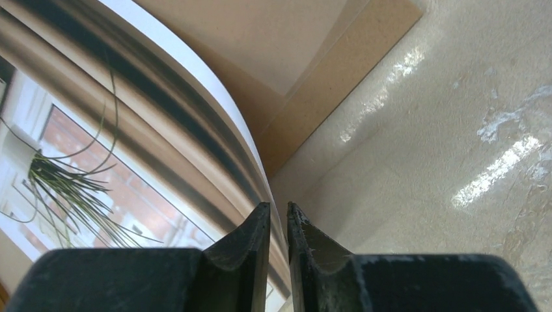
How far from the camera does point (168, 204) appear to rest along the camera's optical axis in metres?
0.247

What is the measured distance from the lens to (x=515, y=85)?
0.139m

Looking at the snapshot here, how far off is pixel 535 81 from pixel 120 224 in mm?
330

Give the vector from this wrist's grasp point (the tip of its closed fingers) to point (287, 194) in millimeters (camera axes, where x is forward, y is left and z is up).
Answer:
(55, -6, 2)

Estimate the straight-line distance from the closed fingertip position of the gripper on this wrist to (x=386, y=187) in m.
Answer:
0.073

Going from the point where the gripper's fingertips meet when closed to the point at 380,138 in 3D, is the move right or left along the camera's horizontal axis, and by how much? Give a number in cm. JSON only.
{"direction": "right", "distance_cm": 6.2}

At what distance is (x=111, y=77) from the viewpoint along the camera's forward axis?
0.765 feet

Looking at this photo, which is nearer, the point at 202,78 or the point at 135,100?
the point at 202,78

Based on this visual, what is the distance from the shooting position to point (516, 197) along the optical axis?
149mm

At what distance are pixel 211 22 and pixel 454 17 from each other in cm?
14.8

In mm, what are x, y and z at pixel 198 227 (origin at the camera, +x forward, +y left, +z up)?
(239, 70, -58)

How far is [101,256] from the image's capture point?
3.4cm

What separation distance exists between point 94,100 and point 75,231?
14.8cm

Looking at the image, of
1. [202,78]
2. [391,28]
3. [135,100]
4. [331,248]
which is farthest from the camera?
[135,100]

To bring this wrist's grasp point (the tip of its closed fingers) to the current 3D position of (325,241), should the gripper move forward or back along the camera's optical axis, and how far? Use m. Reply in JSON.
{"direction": "back", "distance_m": 0.056}

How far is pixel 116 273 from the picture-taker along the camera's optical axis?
32mm

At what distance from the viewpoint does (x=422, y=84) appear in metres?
0.156

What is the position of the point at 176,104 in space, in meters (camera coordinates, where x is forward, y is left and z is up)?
(0.217, 0.081, 0.042)

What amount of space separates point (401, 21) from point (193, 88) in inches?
5.62

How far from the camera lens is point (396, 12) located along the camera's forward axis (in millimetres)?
151

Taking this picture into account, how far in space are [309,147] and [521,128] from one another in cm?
11.4

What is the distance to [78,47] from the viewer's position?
9.38 inches

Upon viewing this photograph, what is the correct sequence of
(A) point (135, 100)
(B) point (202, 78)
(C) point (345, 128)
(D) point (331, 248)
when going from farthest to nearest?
(A) point (135, 100) > (B) point (202, 78) > (C) point (345, 128) > (D) point (331, 248)

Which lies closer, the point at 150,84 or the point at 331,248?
the point at 331,248

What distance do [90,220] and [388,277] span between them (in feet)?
1.088

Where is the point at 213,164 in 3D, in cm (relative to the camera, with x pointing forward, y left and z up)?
(21.7, 5.2, -0.4)

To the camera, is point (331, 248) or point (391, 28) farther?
point (391, 28)
